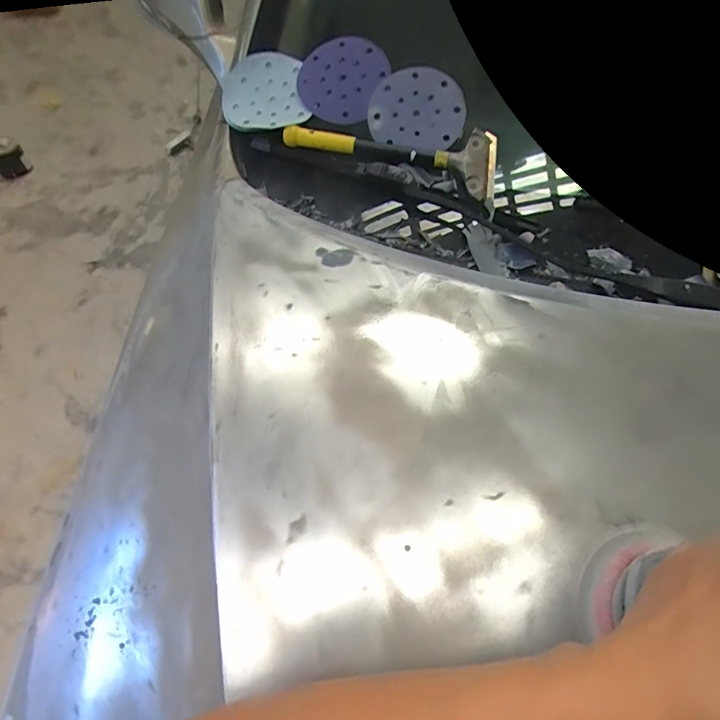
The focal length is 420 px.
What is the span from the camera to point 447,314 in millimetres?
472

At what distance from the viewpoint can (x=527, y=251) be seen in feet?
1.977

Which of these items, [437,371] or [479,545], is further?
[437,371]

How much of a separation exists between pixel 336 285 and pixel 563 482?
0.317 m

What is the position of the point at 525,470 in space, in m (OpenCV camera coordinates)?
(0.150, 0.101, 0.381)

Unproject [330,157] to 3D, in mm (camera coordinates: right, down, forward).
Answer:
(-44, -307, 634)

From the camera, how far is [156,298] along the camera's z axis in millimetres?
599

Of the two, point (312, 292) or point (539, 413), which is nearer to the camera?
point (539, 413)

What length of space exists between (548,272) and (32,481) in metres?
1.586

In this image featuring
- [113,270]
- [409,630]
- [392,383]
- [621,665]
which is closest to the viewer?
[621,665]

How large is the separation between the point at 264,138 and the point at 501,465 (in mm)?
582

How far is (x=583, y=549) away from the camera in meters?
0.348

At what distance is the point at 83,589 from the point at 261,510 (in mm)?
175

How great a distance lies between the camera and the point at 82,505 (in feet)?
1.351

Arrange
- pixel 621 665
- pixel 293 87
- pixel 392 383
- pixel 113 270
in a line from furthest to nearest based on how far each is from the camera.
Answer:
1. pixel 113 270
2. pixel 293 87
3. pixel 392 383
4. pixel 621 665

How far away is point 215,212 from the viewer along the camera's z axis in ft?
2.015

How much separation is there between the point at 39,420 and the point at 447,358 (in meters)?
1.529

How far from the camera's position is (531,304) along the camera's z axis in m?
0.484

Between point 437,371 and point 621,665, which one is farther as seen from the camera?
point 437,371

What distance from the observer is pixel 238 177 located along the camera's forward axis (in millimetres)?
640

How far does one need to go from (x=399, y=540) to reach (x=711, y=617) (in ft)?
0.671

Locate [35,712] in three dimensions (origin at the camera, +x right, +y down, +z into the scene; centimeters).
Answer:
(-25.3, 27.4, 32.6)

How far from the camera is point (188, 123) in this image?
219.0cm
